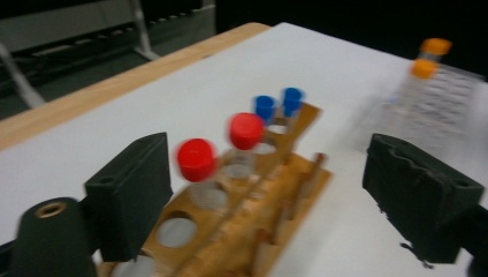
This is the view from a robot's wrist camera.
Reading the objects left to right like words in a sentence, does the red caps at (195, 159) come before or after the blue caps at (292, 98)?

Before.

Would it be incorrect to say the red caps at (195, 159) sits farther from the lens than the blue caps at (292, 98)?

Yes.

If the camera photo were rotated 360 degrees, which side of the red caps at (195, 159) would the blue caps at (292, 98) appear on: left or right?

Right.

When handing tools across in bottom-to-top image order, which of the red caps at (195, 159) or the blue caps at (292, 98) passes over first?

The red caps.

